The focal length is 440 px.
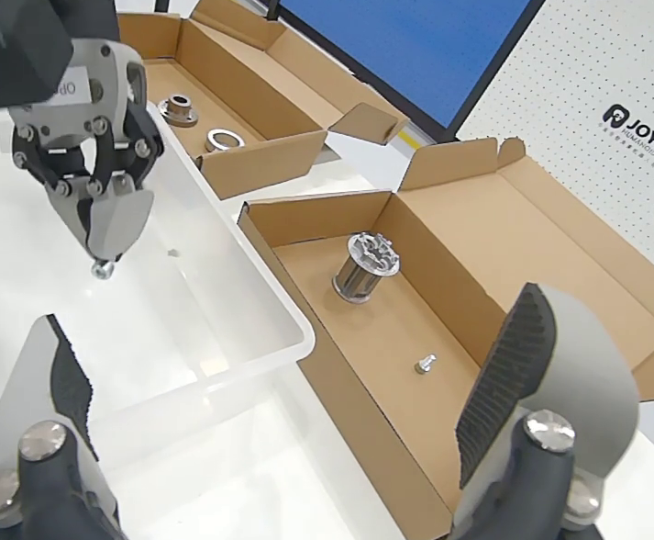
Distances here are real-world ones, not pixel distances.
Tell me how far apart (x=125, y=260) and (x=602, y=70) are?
2046 millimetres

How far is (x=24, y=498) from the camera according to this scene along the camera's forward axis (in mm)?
70

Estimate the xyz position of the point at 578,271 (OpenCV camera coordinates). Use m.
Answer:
(0.294, 0.005, 0.534)

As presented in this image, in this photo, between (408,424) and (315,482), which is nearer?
(315,482)

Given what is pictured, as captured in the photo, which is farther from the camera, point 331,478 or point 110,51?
point 331,478

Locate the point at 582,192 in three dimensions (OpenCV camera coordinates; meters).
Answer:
(1.096, -0.321, 1.941)

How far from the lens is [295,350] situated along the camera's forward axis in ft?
0.95

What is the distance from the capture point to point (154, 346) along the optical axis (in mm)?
347

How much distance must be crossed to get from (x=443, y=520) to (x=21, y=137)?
343 millimetres

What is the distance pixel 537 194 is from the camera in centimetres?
61.4

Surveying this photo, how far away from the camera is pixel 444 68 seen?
214.4 centimetres

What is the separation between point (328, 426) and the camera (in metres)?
0.36

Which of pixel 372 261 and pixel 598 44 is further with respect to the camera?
pixel 598 44

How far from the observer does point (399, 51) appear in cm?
225.4

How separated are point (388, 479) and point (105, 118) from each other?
0.29m

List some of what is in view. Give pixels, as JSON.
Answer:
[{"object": "clear bin", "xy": [222, 223]}]

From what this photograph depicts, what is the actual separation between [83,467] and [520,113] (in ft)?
7.41

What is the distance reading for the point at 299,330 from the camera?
0.30 m
